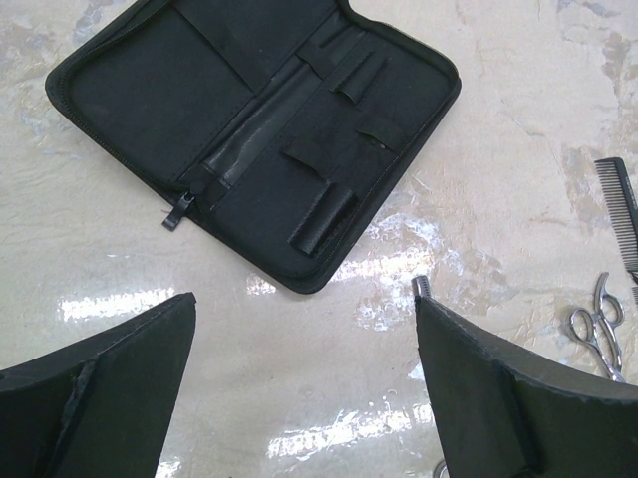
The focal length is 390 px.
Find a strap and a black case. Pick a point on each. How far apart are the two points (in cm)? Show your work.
Strap: pixel (311, 54), depth ≈ 30.0 cm
Black case: pixel (273, 117), depth ≈ 28.1 cm
Offset in the image plane ≈ 6.1 cm
Depth offset = 30.0 − 28.1 = 1.9 cm
Straight-line distance = √(offset in the image plane² + depth offset²) = √(6.1² + 1.9²) = 6.4 cm
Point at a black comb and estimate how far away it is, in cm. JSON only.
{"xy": [612, 171], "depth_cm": 34.2}
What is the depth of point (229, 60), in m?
0.270
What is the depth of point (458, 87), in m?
0.302
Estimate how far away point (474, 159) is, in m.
0.318
